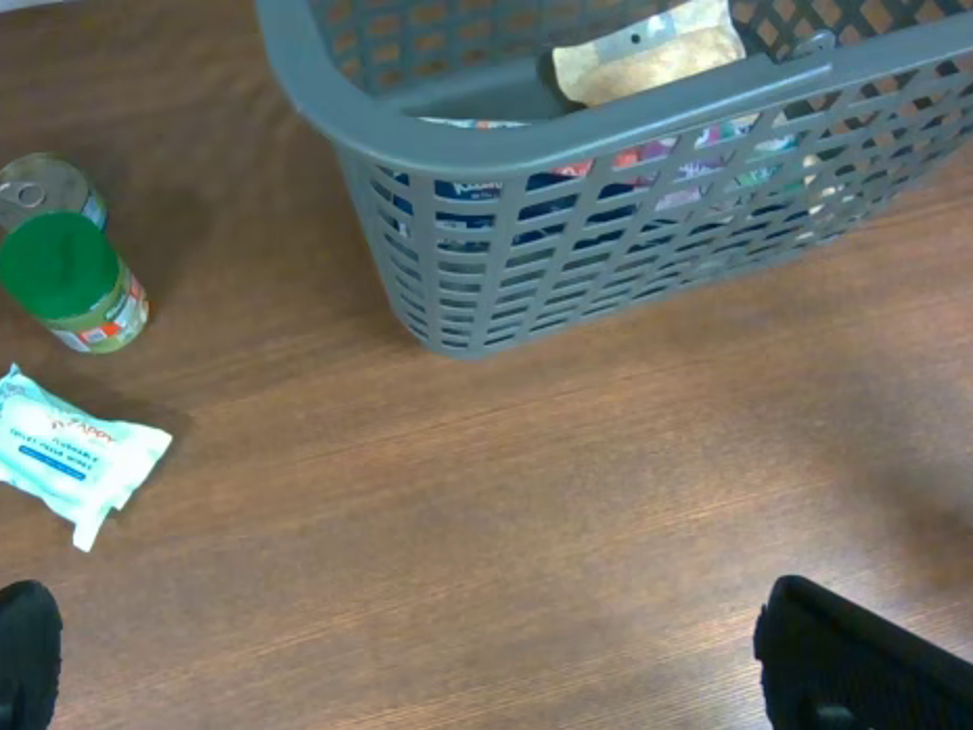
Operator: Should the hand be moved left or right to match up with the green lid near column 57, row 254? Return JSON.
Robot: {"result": "left"}
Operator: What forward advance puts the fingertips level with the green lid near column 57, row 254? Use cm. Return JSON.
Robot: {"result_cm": 33.7}
